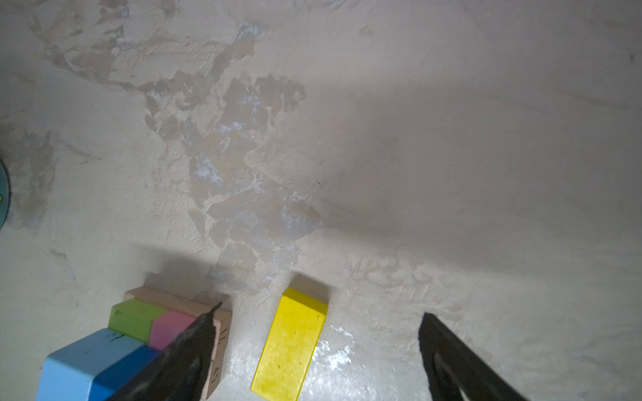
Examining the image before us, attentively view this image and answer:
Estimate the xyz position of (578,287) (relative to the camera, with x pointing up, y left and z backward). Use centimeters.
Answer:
(-4.7, -14.9, -13.7)

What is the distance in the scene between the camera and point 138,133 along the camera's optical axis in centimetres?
18.0

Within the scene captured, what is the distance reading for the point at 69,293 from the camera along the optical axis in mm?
183

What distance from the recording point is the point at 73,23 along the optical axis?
0.634 ft

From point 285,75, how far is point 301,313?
151 millimetres

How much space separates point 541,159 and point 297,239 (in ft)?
0.52

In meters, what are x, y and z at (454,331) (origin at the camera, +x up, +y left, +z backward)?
(-0.075, -0.082, -0.145)

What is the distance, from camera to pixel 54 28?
19.6 centimetres

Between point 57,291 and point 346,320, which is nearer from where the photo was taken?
point 346,320

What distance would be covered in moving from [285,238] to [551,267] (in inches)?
6.38

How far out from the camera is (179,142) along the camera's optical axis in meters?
0.17

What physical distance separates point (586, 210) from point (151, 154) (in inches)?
11.45

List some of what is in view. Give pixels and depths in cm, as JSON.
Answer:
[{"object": "yellow block", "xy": [291, 347], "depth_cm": 14.4}]

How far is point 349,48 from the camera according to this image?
16.0 centimetres

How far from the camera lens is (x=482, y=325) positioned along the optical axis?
0.468ft

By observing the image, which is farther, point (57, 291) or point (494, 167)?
point (57, 291)

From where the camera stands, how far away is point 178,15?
18.0 cm
